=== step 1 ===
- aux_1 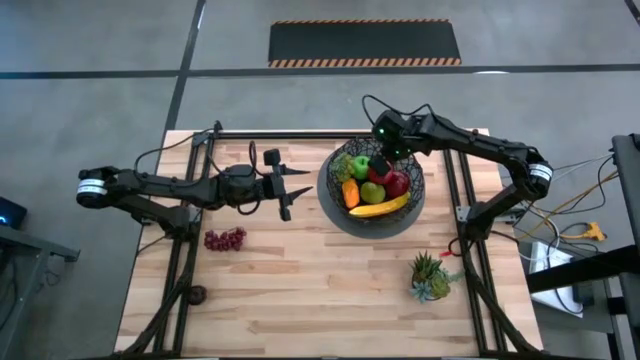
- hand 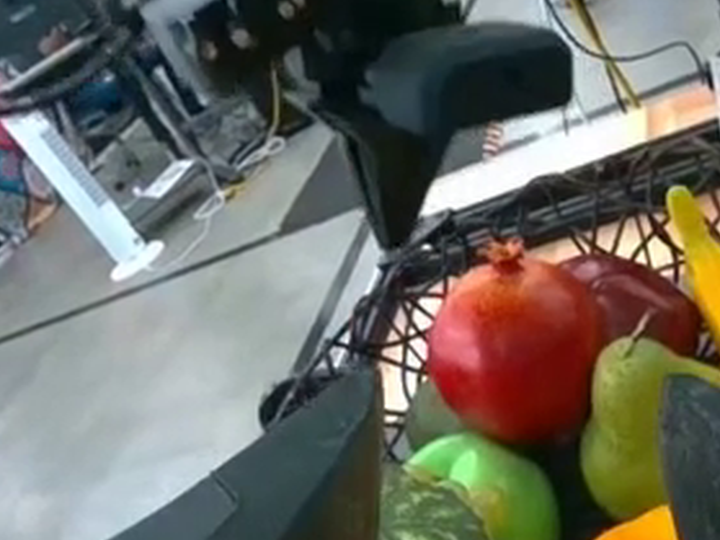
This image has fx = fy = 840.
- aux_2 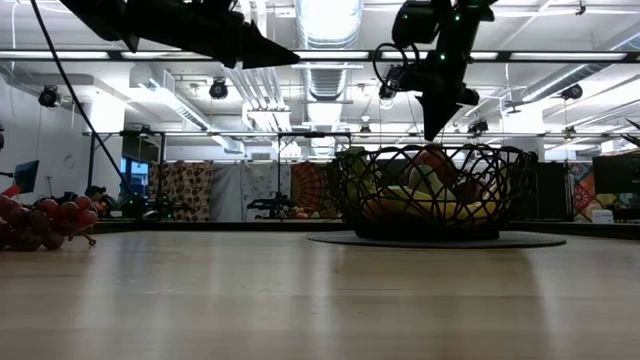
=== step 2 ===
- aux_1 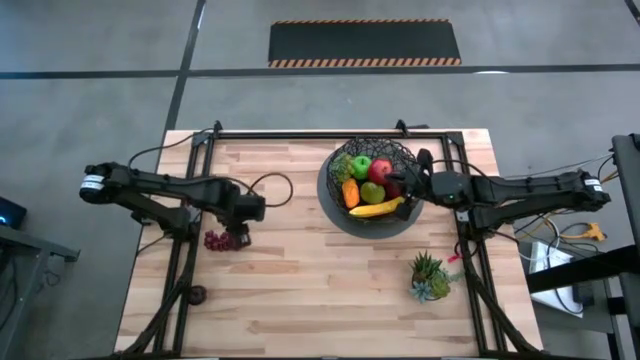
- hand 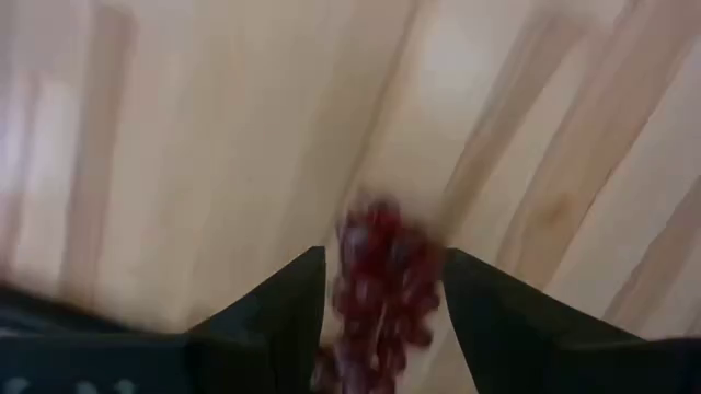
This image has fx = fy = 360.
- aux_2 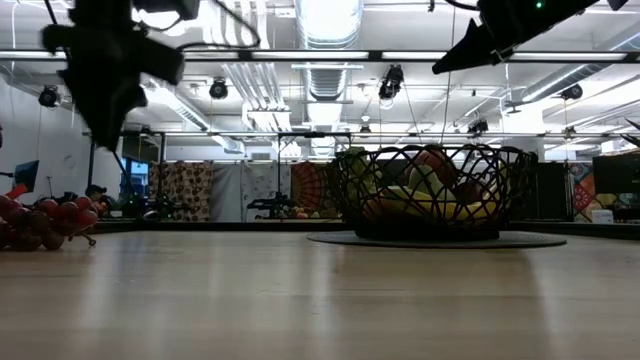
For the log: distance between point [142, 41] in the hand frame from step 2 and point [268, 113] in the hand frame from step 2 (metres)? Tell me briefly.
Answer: Approximately 0.08 metres.
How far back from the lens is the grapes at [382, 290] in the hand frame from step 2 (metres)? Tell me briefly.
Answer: Its depth is about 0.18 metres.
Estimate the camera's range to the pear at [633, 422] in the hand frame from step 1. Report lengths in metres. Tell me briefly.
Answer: Estimated at 0.33 metres.
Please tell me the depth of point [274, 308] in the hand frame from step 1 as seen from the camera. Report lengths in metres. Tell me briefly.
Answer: I'd estimate 2.79 metres.
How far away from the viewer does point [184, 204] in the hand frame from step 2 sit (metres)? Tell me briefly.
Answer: The camera is 0.21 metres from point [184, 204] in the hand frame from step 2.
